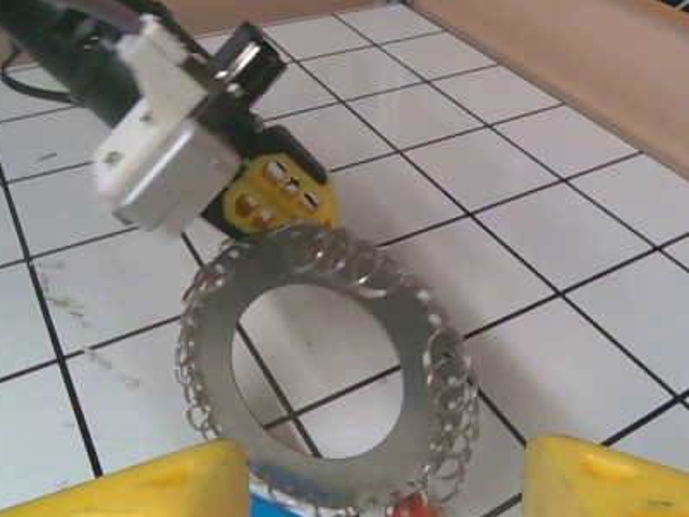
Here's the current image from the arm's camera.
Prompt: Estimate the camera's range to point 585,298.
a: 113.7cm b: 45.2cm c: 71.7cm
Response: b

Prompt: How much farther from the camera is point 353,220 than point 655,459?
a: 14.9cm b: 8.6cm
Response: a

Prompt: Tell me the distance from the viewpoint to point 196,318.
a: 101.2cm b: 27.5cm c: 52.8cm
Response: b

Prompt: Is it point 543,227 or point 547,335 that's farther from the camera?
a: point 547,335 b: point 543,227
Response: b

Prompt: What's the depth of point 380,389 in this frame?
a: 60.5cm b: 25.2cm c: 39.1cm
Response: c

